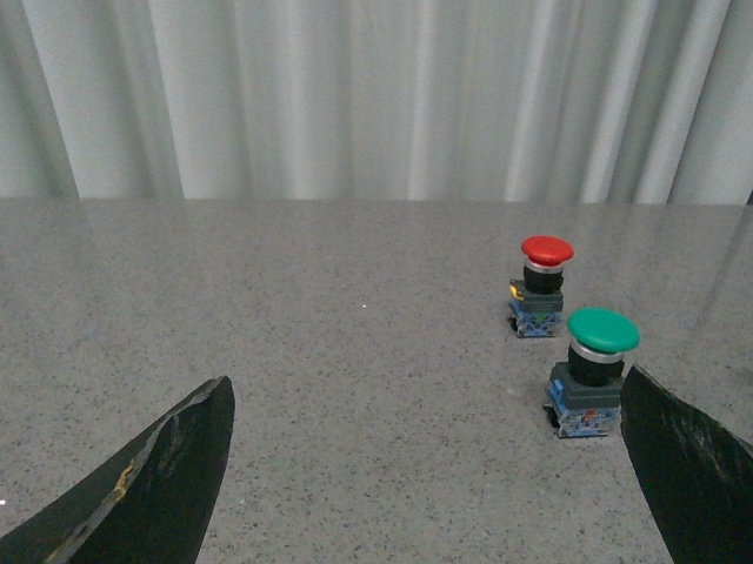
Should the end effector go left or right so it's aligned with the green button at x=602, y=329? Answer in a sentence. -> To bring the tool in line with the green button at x=602, y=329, nudge it right.
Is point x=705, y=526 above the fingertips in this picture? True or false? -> False.
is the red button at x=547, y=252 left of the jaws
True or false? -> false
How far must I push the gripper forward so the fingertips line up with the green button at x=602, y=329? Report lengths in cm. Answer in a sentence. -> Moving straight along its axis, the tool tip reaches the level of the green button at x=602, y=329 after 13.5 cm.
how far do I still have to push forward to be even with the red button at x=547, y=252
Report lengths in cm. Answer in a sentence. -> Along the tool axis, the red button at x=547, y=252 sits beyond the tool tip by 23.4 cm.
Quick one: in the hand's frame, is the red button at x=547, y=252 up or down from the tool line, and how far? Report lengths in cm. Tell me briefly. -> Move the gripper 8.3 cm down.
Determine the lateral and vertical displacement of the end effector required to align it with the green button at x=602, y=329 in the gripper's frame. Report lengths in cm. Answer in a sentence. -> The gripper should go 11.6 cm to the right and 8.2 cm down.
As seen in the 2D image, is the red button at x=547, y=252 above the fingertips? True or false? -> True.
